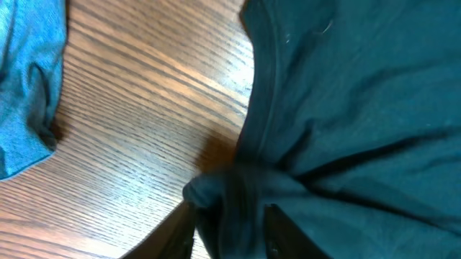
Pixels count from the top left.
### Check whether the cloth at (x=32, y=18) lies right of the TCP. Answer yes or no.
No

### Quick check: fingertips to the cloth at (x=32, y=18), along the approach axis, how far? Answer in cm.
Approximately 7.3 centimetres

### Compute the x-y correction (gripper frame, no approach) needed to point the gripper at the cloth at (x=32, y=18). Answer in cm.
11.0 centimetres to the left / 7.1 centimetres up

